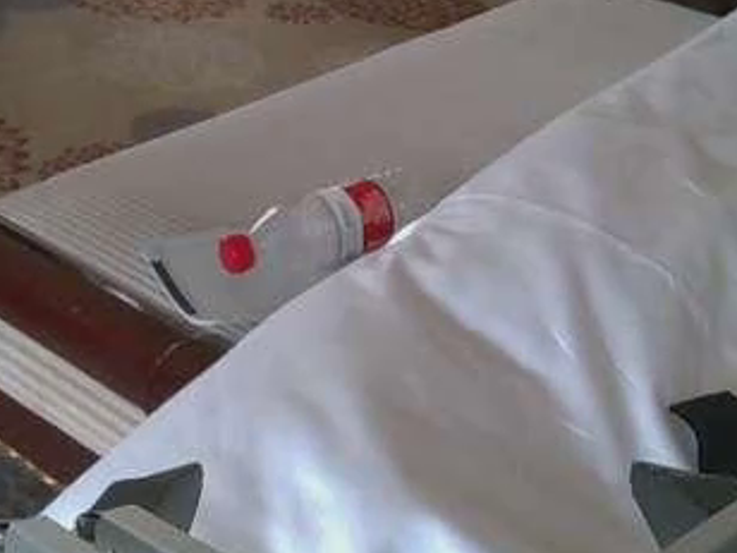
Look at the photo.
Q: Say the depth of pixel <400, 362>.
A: 401 mm
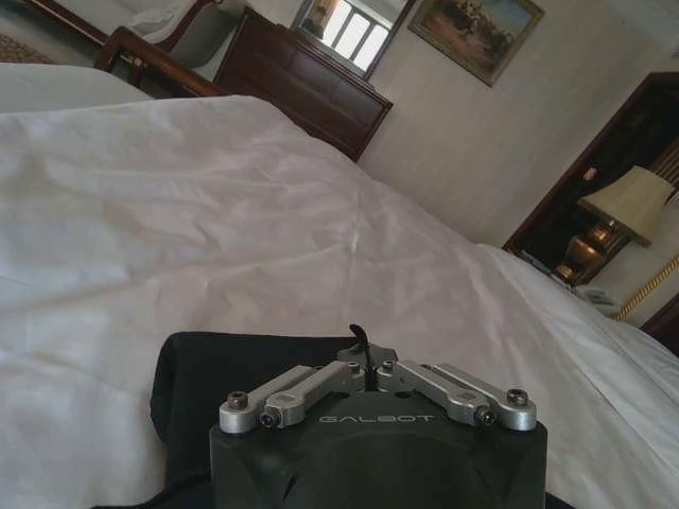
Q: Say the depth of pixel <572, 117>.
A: 3301 mm
